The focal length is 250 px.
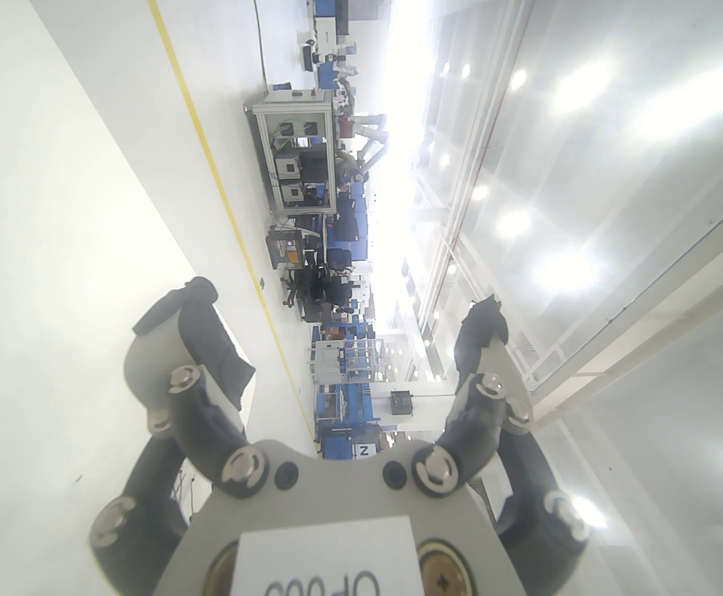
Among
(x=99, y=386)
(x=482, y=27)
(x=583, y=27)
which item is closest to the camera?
(x=99, y=386)

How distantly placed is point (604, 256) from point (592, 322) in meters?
1.224

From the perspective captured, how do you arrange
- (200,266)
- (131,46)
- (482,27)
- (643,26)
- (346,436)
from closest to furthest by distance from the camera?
(131,46)
(200,266)
(643,26)
(482,27)
(346,436)

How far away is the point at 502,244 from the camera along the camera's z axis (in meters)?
5.468

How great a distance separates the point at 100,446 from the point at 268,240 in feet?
10.296

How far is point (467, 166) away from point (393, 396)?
619.0 cm

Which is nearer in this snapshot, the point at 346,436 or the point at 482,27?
the point at 482,27

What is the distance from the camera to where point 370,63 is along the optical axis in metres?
4.520

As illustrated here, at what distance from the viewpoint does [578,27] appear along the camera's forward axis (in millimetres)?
3625

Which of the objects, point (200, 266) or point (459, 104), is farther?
point (459, 104)

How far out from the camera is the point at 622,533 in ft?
13.943

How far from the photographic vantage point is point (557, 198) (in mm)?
4241

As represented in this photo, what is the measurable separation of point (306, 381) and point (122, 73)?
5394mm

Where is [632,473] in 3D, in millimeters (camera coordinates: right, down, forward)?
(4723, 2938, 4179)

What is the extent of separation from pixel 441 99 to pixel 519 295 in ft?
14.424

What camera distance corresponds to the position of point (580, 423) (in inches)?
195.84

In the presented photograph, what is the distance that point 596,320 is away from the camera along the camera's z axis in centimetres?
428.5

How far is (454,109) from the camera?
5.311 meters

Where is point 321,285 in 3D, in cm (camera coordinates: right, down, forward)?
(-46.1, -17.9, 434.4)

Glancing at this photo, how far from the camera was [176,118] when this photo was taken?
1571 millimetres

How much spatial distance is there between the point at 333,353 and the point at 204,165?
17.645 ft

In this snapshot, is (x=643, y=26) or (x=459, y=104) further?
(x=459, y=104)

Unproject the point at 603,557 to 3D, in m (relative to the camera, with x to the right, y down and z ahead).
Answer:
(4.535, 4.640, 4.461)
